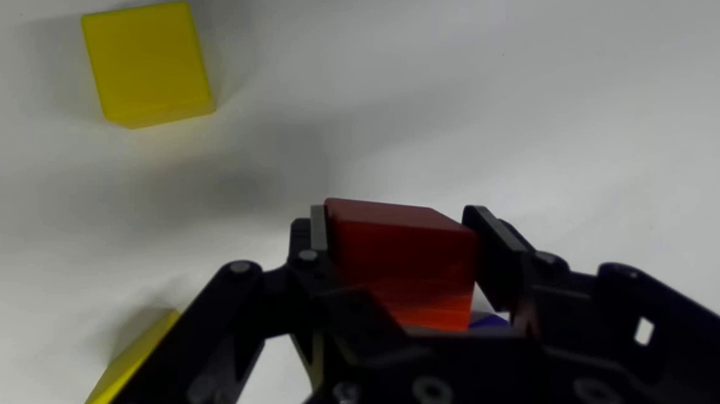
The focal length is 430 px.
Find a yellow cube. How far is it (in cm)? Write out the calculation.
Pixel: (141, 39)
Edge pixels: (94, 77), (200, 51)
Span in pixels = sqrt((200 - 94)^2 + (77 - 51)^2) = 109 px
Physical span ≈ 4.9 cm
Depth = focal length * physical span / span in pixels = 430 * 4.9 / 109 = 19.3 cm
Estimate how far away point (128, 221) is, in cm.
24.6
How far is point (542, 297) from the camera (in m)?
0.10
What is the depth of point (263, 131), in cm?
26.0
